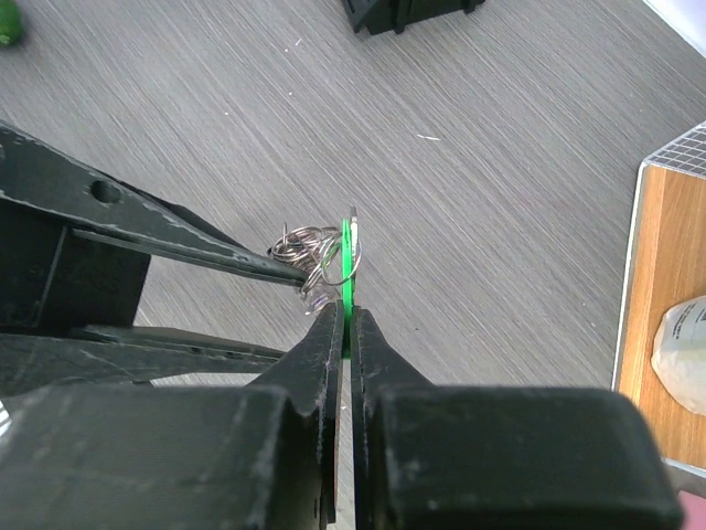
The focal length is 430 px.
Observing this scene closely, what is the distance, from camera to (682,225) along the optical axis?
0.441m

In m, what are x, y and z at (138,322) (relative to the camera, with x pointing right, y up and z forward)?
(-0.209, -0.056, 0.414)

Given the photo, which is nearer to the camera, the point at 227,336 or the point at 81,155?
the point at 227,336

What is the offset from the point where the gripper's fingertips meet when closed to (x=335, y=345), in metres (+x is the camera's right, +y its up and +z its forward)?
(-0.002, -0.002, -0.044)

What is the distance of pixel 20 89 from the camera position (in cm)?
46.4

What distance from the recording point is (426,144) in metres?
0.466

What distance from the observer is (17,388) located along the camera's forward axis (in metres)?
0.129

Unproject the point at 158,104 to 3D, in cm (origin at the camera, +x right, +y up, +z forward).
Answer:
(-21.3, 17.4, 46.6)

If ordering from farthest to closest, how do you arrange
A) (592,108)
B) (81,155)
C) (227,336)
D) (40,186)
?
(592,108) → (81,155) → (227,336) → (40,186)

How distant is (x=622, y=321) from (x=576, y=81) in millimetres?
274

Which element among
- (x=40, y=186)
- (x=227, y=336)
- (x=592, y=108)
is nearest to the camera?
(x=40, y=186)

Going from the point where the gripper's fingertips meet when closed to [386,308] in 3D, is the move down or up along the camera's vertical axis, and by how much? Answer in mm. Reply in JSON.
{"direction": "down", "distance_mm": 25}

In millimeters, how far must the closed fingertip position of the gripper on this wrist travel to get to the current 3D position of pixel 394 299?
282

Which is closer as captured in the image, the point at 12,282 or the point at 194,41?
the point at 12,282

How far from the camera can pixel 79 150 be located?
0.451 meters

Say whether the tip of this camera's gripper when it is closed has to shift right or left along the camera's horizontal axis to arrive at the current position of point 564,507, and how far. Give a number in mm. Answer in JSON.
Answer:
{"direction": "right", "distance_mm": 17}

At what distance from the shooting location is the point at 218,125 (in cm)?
46.2

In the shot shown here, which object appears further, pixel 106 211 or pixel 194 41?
pixel 194 41

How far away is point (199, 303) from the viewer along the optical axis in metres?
0.420

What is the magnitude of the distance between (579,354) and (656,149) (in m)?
0.249

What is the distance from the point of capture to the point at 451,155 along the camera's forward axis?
0.464 meters

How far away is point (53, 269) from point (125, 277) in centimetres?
3.4

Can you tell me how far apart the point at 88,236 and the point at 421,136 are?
383 mm

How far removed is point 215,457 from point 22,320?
0.500 feet

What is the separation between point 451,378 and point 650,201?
0.918ft

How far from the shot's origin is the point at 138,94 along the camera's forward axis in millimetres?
467

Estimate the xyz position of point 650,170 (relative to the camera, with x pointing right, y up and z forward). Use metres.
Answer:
(0.315, 0.100, 0.455)
